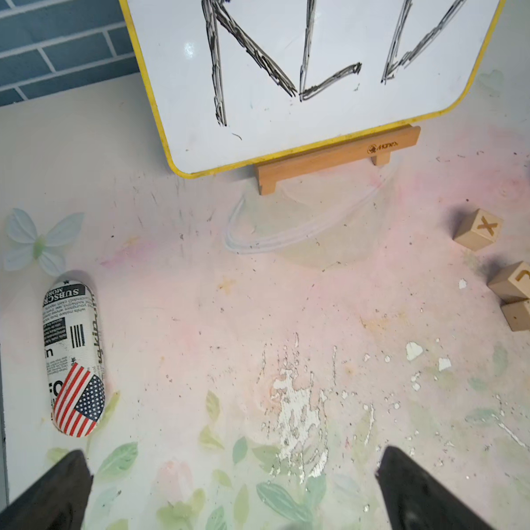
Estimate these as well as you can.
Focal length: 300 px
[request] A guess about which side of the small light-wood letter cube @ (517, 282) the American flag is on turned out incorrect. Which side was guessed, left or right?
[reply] Right
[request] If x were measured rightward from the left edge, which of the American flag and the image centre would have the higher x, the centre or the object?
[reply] The centre
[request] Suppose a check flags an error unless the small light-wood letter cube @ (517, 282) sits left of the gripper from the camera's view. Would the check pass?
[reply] No
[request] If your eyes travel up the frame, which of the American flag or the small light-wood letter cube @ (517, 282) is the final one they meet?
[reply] The small light-wood letter cube
